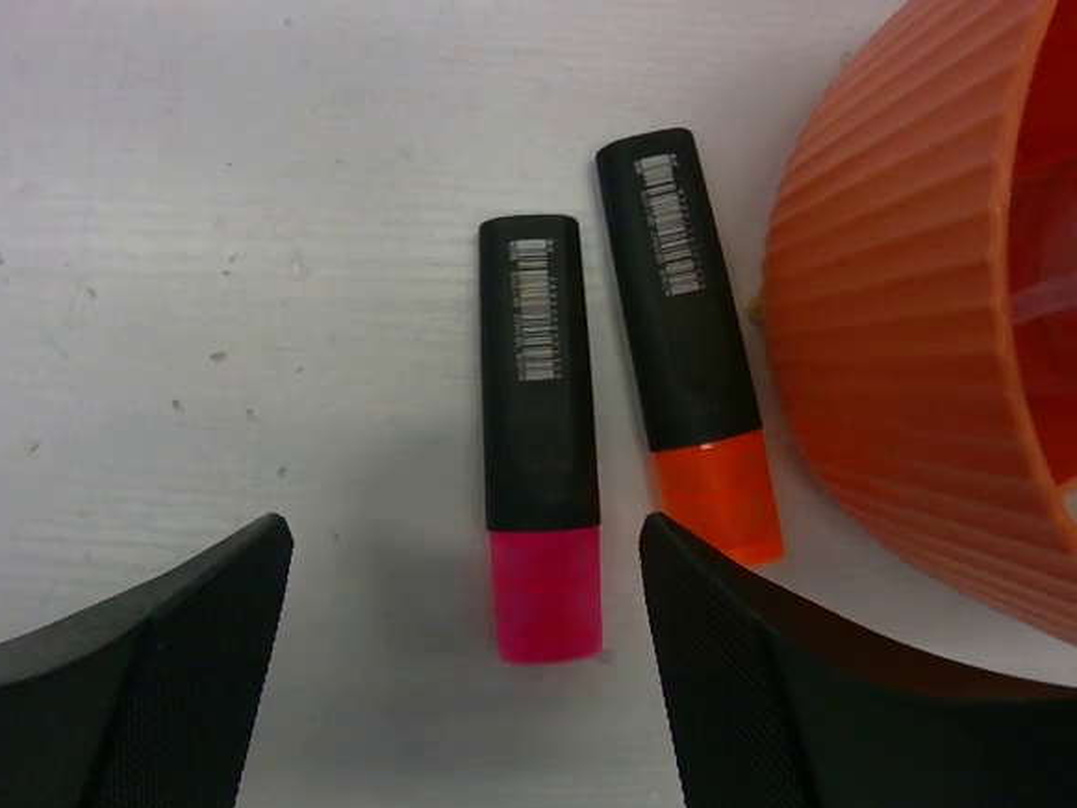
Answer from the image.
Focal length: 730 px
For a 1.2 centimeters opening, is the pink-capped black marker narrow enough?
no
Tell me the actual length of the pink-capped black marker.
approximately 10.3 centimeters
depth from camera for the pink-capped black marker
approximately 16.6 centimeters
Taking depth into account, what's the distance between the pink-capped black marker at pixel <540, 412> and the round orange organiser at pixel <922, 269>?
approximately 8.4 centimeters
